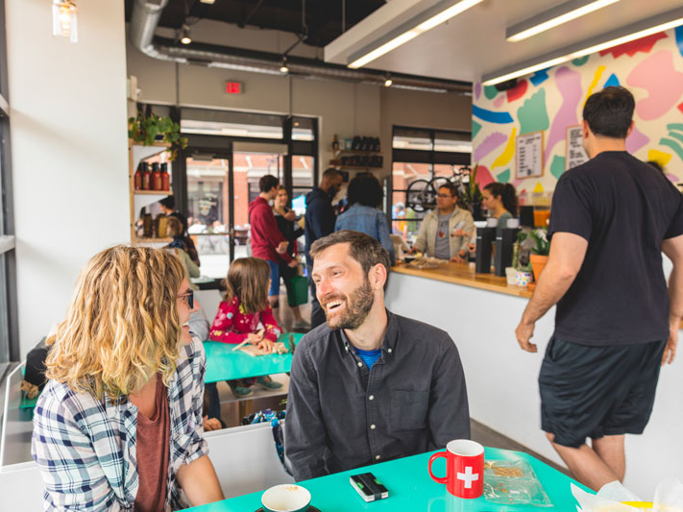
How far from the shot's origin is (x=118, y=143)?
3.34m

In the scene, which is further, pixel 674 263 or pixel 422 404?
pixel 674 263

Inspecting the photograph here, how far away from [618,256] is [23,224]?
3.20 metres

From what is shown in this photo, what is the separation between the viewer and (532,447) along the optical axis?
317 cm

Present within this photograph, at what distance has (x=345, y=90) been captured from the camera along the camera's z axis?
9477 mm

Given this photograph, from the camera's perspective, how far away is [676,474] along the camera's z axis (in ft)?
7.86

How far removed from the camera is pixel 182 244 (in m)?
5.06

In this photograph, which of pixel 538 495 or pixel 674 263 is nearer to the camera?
pixel 538 495

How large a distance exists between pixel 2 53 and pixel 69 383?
2.66 meters

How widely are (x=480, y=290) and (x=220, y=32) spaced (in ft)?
22.4

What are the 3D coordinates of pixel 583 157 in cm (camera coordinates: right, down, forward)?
(264, -108, 570)

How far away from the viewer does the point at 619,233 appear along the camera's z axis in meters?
2.08

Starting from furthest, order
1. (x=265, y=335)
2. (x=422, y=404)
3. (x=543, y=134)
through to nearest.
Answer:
(x=543, y=134) → (x=265, y=335) → (x=422, y=404)

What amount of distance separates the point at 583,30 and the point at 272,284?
400 centimetres

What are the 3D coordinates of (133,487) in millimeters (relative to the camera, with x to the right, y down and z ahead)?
(-532, 591, 1329)

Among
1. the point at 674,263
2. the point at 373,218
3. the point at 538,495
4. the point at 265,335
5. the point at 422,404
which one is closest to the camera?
the point at 538,495

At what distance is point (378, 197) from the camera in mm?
4380

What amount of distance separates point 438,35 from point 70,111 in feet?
11.7

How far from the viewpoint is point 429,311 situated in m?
4.14

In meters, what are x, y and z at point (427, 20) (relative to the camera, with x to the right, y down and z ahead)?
(0.70, -1.91, 4.24)

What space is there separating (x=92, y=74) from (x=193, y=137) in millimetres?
5577

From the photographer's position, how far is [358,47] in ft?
17.7
